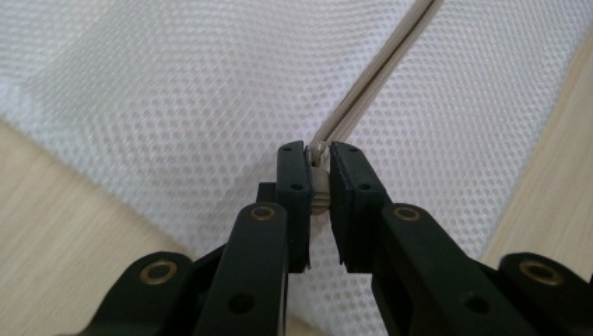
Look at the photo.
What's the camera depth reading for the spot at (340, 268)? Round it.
12 cm.
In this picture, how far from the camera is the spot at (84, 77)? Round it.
13 cm.
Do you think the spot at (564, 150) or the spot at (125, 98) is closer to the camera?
The spot at (125, 98).
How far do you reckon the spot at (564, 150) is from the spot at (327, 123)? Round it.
12 cm.
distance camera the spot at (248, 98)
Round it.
13 cm.
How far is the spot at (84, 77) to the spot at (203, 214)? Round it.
8 cm.
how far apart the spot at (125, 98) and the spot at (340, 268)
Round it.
11 cm.
